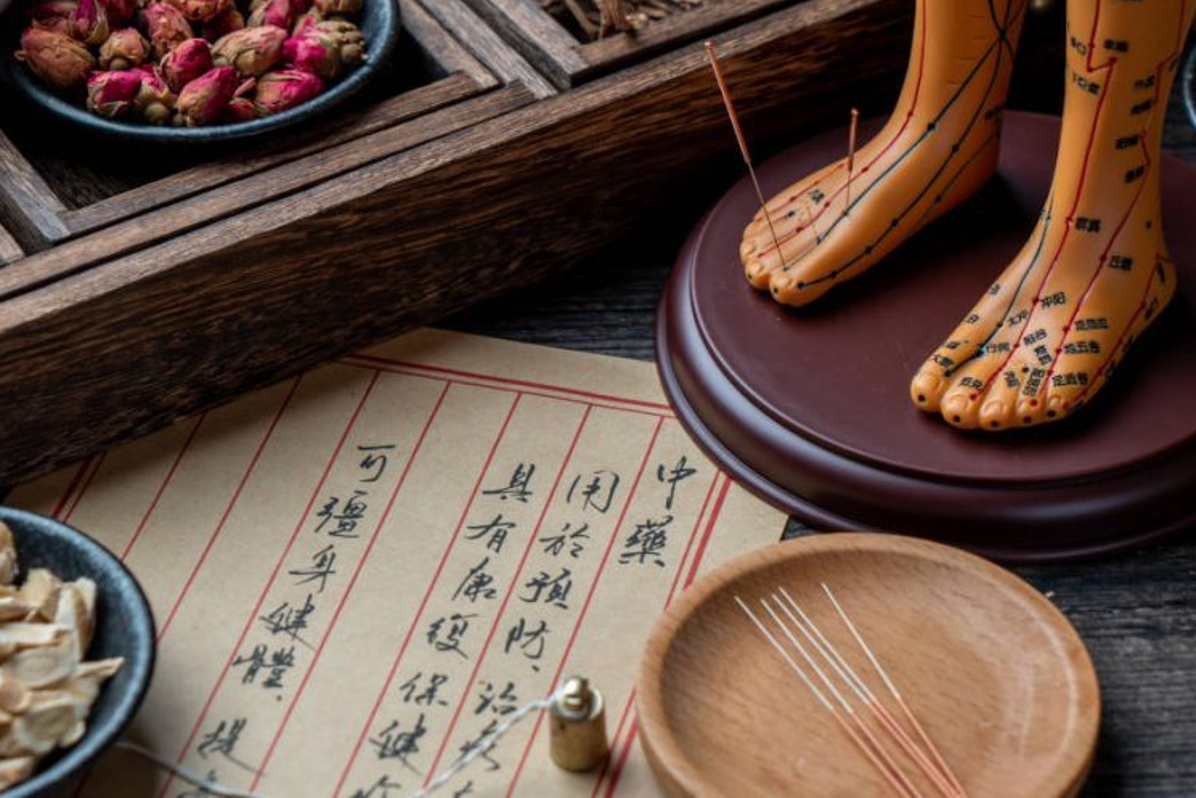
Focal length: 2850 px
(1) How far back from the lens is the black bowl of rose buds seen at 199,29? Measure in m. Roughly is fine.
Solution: 0.71 metres.
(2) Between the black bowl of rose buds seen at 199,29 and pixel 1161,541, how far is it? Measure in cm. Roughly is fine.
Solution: About 27 centimetres.
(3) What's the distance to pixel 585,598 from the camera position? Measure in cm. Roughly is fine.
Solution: About 64 centimetres from the camera.
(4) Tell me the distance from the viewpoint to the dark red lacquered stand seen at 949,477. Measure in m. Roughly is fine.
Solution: 0.63 metres from the camera.
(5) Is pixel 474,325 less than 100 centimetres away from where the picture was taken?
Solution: yes
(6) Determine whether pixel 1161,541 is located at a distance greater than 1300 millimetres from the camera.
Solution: no
